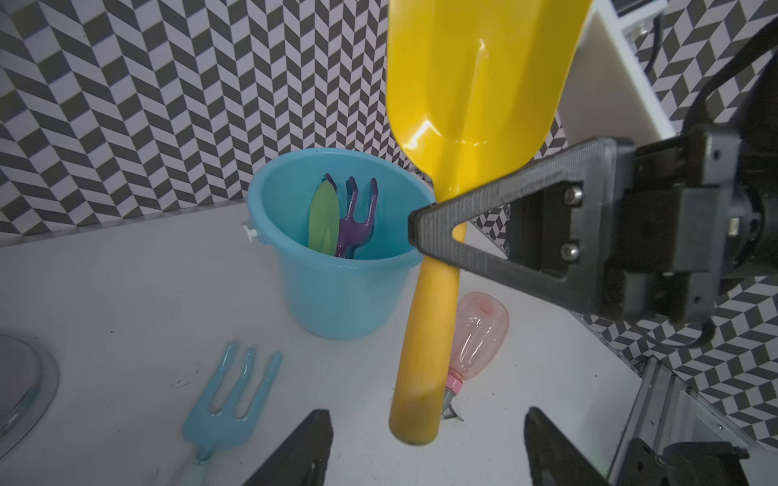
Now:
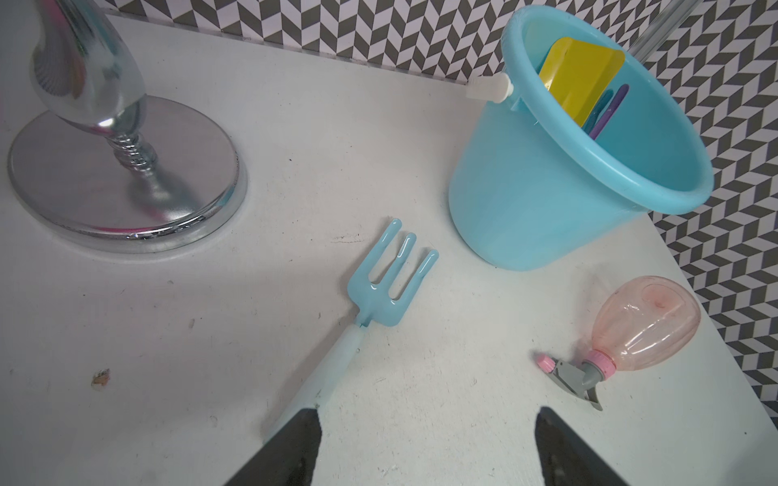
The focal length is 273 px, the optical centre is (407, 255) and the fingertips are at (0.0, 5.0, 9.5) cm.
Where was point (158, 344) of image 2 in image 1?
out of view
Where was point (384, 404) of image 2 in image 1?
out of view
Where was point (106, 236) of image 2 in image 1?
out of view
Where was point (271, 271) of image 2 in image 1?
[95, 452]
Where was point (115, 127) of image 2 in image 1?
out of view
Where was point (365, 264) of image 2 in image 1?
[204, 398]
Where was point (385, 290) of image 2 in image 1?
[230, 412]
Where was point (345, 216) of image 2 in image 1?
[182, 359]
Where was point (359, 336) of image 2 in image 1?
[199, 473]
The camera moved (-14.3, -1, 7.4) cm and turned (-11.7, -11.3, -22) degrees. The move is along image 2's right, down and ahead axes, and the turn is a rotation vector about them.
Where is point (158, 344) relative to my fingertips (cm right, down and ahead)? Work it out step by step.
In image 1: out of view, so can't triangulate
Estimated depth ≈ 20.6 cm
Right of the camera ≈ -19.0 cm
Down from the camera ≈ 6.3 cm
Offset = (right, down, depth) − fingertips = (-19.0, 6.3, 20.6) − (0.0, 5.0, 9.5) = (-19.0, 1.3, 11.1) cm
If I closed now, would that point be between the fingertips? no
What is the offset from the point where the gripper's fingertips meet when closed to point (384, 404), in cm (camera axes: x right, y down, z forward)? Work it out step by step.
In image 1: out of view, so can't triangulate
Estimated depth ≈ 24.1 cm
Right of the camera ≈ -2.0 cm
Down from the camera ≈ 12.3 cm
Offset = (right, down, depth) − fingertips = (-2.0, 12.3, 24.1) − (0.0, 5.0, 9.5) = (-2.0, 7.3, 14.6) cm
If I closed now, would that point be between the fingertips? no
